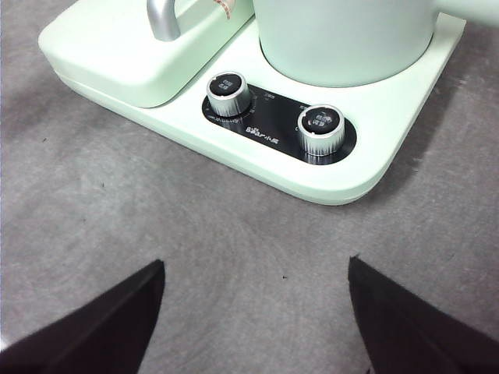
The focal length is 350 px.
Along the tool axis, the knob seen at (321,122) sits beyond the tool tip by 14.4 cm.
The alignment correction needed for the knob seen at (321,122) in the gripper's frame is 4.6 cm to the right and 2.4 cm up.
